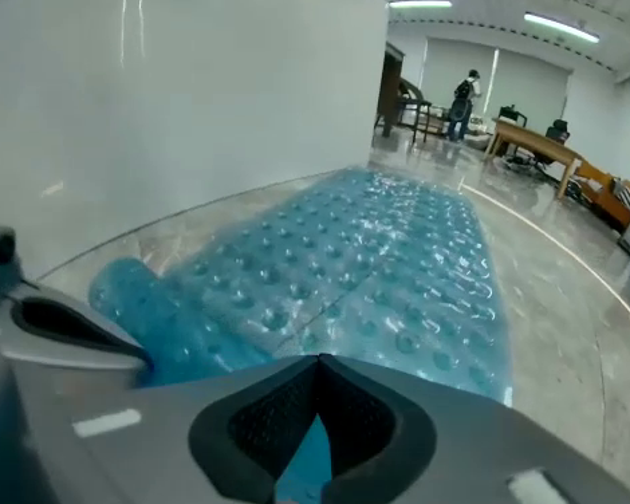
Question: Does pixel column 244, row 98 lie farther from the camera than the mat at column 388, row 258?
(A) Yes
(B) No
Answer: A

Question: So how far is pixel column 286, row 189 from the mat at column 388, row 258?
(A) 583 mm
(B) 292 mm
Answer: B

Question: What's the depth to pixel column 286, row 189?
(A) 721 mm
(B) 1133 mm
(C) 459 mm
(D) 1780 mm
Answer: C

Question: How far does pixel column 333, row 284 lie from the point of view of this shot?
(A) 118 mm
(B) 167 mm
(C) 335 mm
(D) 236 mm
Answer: D

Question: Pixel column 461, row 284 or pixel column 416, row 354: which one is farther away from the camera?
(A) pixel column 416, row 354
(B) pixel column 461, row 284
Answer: B

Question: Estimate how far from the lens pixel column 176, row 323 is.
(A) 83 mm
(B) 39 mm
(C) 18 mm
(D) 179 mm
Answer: D

